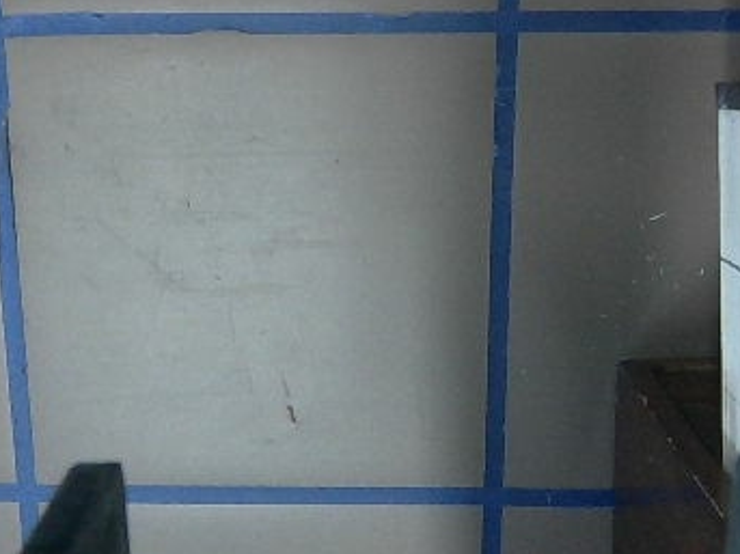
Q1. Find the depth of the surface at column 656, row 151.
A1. The surface at column 656, row 151 sits about 0.475 m away.

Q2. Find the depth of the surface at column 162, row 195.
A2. The surface at column 162, row 195 sits about 0.484 m away.

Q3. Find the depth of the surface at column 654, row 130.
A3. The surface at column 654, row 130 sits about 0.473 m away.

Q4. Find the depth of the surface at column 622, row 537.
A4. The surface at column 622, row 537 sits about 0.502 m away.

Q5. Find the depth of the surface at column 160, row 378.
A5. The surface at column 160, row 378 sits about 0.509 m away.

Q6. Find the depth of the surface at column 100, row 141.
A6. The surface at column 100, row 141 sits about 0.478 m away.

